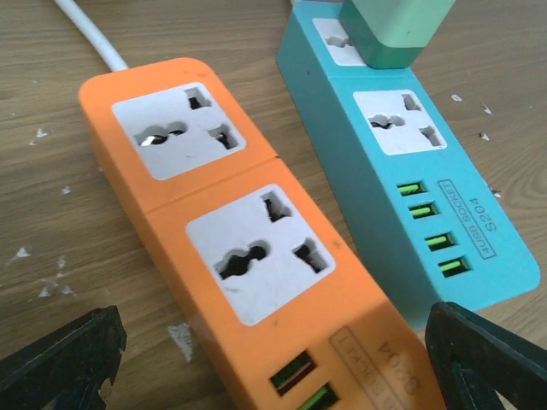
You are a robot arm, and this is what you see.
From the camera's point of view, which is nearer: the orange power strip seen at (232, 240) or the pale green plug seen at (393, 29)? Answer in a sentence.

Between the orange power strip seen at (232, 240) and the pale green plug seen at (393, 29), the one that comes first in depth is the orange power strip.

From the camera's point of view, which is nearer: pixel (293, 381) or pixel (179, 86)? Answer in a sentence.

Between pixel (293, 381) and pixel (179, 86), the one that comes first in depth is pixel (293, 381).

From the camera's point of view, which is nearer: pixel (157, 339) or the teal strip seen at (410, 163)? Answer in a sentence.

Between pixel (157, 339) and the teal strip seen at (410, 163), the one that comes first in depth is pixel (157, 339).

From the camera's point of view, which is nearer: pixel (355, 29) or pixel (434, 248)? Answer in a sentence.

Between pixel (355, 29) and pixel (434, 248), the one that comes first in depth is pixel (434, 248).

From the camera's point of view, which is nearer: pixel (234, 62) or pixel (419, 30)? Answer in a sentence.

Between pixel (234, 62) and pixel (419, 30), the one that comes first in depth is pixel (419, 30).

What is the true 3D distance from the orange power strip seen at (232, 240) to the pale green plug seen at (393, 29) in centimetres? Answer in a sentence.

Measured point to point, the orange power strip seen at (232, 240) and the pale green plug seen at (393, 29) are 10.9 cm apart.

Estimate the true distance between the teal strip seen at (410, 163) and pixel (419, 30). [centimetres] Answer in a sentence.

From the teal strip seen at (410, 163) to pixel (419, 30) it is 5.8 cm.

